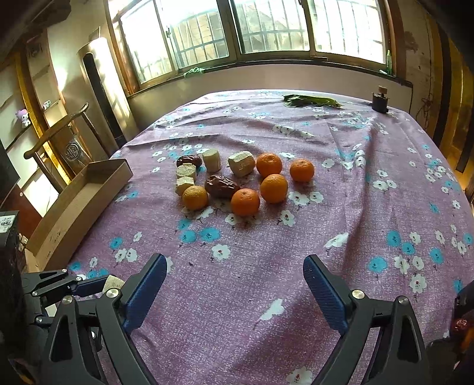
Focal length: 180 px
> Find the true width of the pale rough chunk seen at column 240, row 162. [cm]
about 4 cm
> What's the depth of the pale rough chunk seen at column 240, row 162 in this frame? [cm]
about 25 cm
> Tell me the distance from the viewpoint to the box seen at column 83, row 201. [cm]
about 31 cm
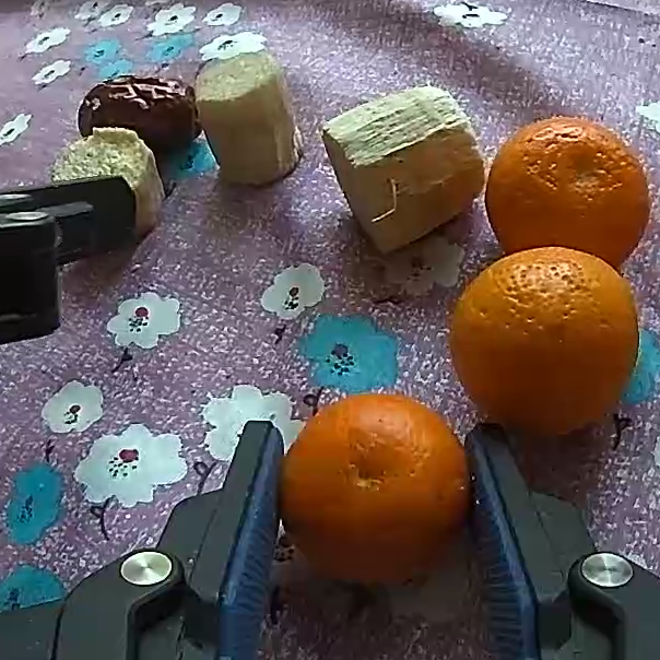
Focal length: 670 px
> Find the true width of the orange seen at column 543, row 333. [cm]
about 3 cm
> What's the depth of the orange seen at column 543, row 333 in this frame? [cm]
about 11 cm
